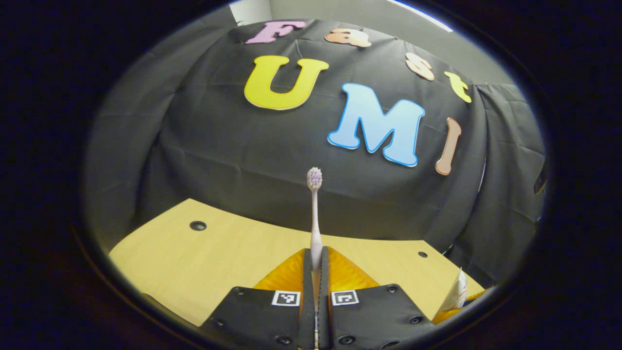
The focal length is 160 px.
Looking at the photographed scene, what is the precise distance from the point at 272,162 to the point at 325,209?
10.65 inches

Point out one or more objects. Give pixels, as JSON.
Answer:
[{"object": "toothbrush", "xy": [315, 218]}]

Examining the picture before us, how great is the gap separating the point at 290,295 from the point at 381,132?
0.593 m

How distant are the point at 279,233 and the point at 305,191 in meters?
0.194

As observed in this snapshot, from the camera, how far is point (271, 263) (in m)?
0.339

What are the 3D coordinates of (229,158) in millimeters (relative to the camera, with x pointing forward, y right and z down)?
(499, -300, -86)

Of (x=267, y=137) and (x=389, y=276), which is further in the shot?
(x=267, y=137)

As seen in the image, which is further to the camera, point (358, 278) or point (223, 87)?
point (223, 87)

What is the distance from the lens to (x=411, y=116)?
50.7cm

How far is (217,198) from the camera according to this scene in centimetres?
51.4

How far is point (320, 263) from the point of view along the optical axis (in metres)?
0.110

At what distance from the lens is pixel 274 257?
0.367 meters

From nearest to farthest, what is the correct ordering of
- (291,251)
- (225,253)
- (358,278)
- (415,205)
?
(358,278)
(225,253)
(291,251)
(415,205)

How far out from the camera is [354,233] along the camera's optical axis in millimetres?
594

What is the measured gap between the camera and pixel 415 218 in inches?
24.18

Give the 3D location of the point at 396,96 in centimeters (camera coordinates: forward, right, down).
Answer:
(48.5, 34.5, -38.4)

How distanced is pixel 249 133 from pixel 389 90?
0.579 m

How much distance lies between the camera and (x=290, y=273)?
0.091 m
